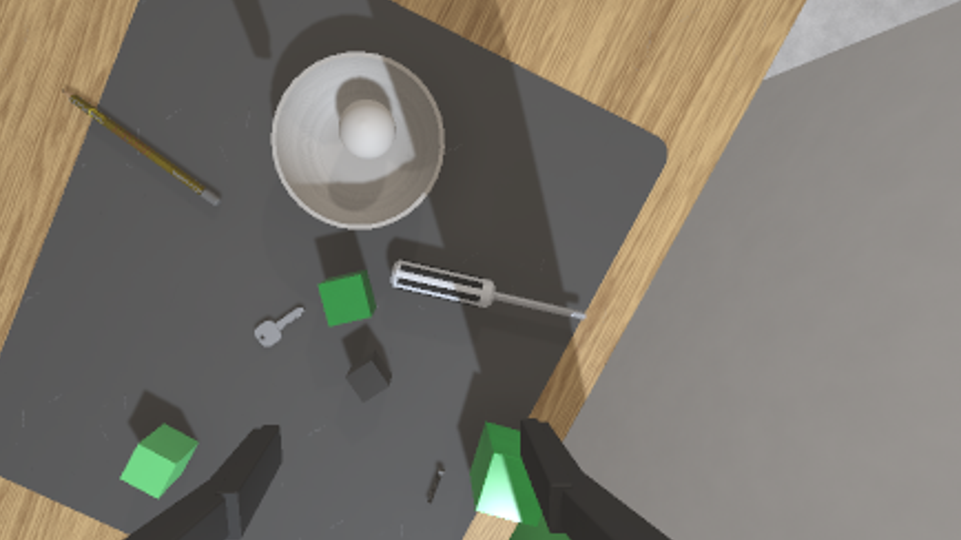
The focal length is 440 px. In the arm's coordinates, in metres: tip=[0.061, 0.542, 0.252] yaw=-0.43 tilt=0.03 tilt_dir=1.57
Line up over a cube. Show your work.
Cube: at (368, 377)
Where the gripper would land: (416, 320)
Gap right in the image ≈ -0.036 m
Gap up in the image ≈ -0.037 m
Image right, in the arm's axes = (cos(yaw), sin(yaw)) = (cos(-0.43), sin(-0.43)) = (0.909, -0.417)
Image up, in the arm's axes = (-sin(yaw), cos(yaw)) = (0.417, 0.909)
Move = gap right · image right + gap up · image up = -0.036 · (0.909, -0.417) + (-0.037) · (0.417, 0.909) = (-0.048, -0.019) m
Target = tip + move = (0.061, 0.542) + (-0.048, -0.019) = (0.013, 0.523) m
Distance to move = √((-0.048)² + (-0.019)²) = 0.052 m
Lined up before the move (within 0.02 m)? 0.052 ≥ 0.02, so no
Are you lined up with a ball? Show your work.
Ball: at (366, 129)
Where the gripper would land: (416, 320)
Gap right in the image ≈ -0.028 m
Gap up in the image ≈ 0.138 m
Image right, in the arm's axes = (cos(yaw), sin(yaw)) = (cos(-0.43), sin(-0.43)) = (0.909, -0.417)
Image up, in the arm's axes = (-sin(yaw), cos(yaw)) = (0.417, 0.909)
Move = gap right · image right + gap up · image up = -0.028 · (0.909, -0.417) + 0.138 · (0.417, 0.909) = (0.032, 0.137) m
Target = tip + move = (0.061, 0.542) + (0.032, 0.137) = (0.093, 0.679) m
Distance to move = √(0.032² + 0.137²) = 0.141 m
Lined up (within 0.02 m)? 0.141 ≥ 0.02, so no
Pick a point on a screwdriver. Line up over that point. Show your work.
Screwdriver: at (461, 288)
Where the gripper would land: (416, 320)
Gap right in the image ≈ 0.034 m
Gap up in the image ≈ 0.028 m
Image right, in the arm's axes = (cos(yaw), sin(yaw)) = (cos(-0.43), sin(-0.43)) = (0.909, -0.417)
Image up, in the arm's axes = (-sin(yaw), cos(yaw)) = (0.417, 0.909)
Move = gap right · image right + gap up · image up = 0.034 · (0.909, -0.417) + 0.028 · (0.417, 0.909) = (0.043, 0.011) m
Target = tip + move = (0.061, 0.542) + (0.043, 0.011) = (0.104, 0.553) m
Distance to move = √(0.043² + 0.011²) = 0.044 m
Lined up before the move (within 0.02 m)? 0.044 ≥ 0.02, so no
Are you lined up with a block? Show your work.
Block: at (348, 297)
Where the gripper would land: (416, 320)
Gap right in the image ≈ -0.046 m
Gap up in the image ≈ 0.024 m
Image right, in the arm's axes = (cos(yaw), sin(yaw)) = (cos(-0.43), sin(-0.43)) = (0.909, -0.417)
Image up, in the arm's axes = (-sin(yaw), cos(yaw)) = (0.417, 0.909)
Move = gap right · image right + gap up · image up = -0.046 · (0.909, -0.417) + 0.024 · (0.417, 0.909) = (-0.032, 0.041) m
Target = tip + move = (0.061, 0.542) + (-0.032, 0.041) = (0.029, 0.583) m
Distance to move = √((-0.032)² + 0.041²) = 0.052 m
Lined up (within 0.02 m)? 0.052 ≥ 0.02, so no
